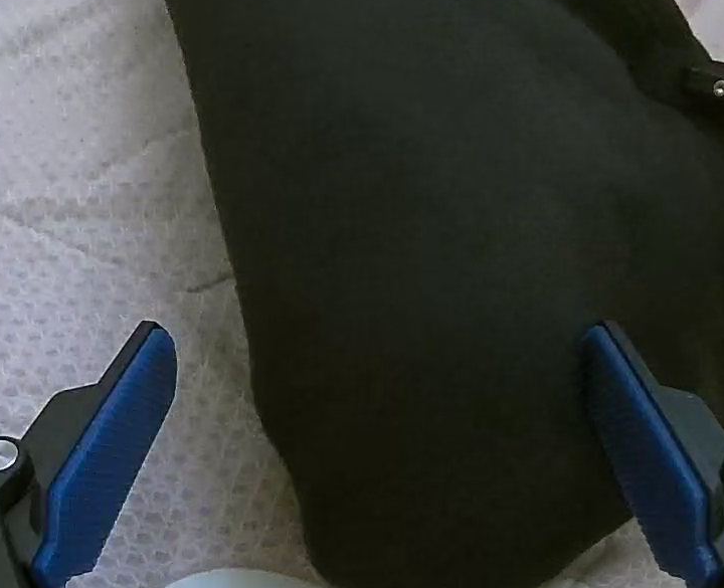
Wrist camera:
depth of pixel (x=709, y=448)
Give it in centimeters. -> roughly 7.6 centimeters
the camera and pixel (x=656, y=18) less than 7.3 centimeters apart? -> no
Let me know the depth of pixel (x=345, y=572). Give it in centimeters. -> roughly 11.1 centimeters
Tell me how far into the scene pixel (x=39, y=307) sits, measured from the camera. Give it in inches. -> roughly 5.5 inches
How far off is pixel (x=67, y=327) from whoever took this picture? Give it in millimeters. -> roughly 139 millimeters
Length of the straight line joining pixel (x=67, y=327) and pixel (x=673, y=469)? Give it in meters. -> roughly 0.131 meters
